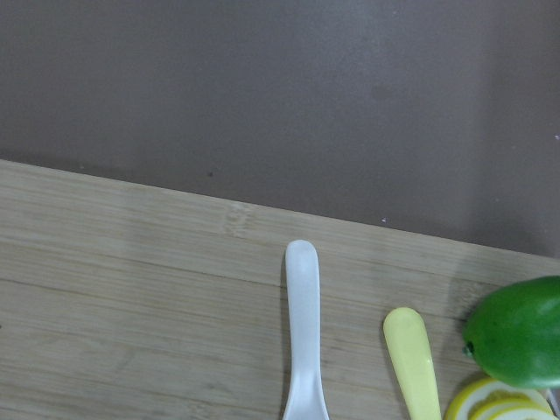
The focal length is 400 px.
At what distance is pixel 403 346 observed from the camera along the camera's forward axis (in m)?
0.212

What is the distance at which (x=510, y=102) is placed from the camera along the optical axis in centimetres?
24.5

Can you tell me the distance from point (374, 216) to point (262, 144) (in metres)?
0.078

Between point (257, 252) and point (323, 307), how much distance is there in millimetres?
47

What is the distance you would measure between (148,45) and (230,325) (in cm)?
17.0

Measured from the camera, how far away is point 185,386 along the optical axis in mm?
217

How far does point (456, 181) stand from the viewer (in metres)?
0.242

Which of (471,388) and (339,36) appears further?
(339,36)

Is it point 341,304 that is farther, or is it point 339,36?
point 339,36

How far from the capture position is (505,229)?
24.1cm

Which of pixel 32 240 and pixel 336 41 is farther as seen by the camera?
pixel 336 41

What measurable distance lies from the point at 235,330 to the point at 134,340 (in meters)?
0.055

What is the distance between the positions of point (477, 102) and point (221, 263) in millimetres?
180

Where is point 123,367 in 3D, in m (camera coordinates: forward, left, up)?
(0.217, 0.084, -0.085)

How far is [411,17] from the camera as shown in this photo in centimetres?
24.6

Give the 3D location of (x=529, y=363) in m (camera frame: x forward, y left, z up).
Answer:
(0.178, -0.110, -0.069)

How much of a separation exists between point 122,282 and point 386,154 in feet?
0.546

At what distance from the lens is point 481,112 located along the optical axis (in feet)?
0.802

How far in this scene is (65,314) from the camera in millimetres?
217

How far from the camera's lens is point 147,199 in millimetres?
221

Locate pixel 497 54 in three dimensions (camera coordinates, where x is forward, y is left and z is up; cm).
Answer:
(24.6, -13.2, 9.4)
